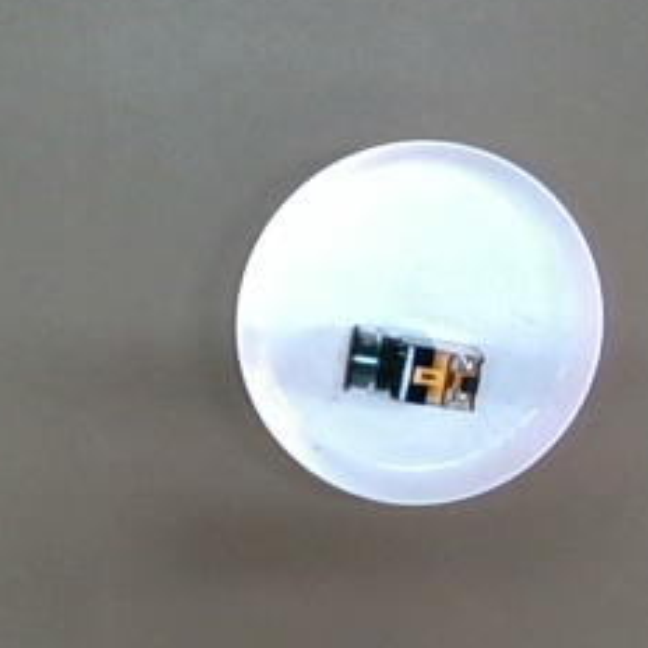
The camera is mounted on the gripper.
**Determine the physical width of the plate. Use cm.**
Roughly 18.6 centimeters

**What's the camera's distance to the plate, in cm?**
Roughly 55.0 centimeters

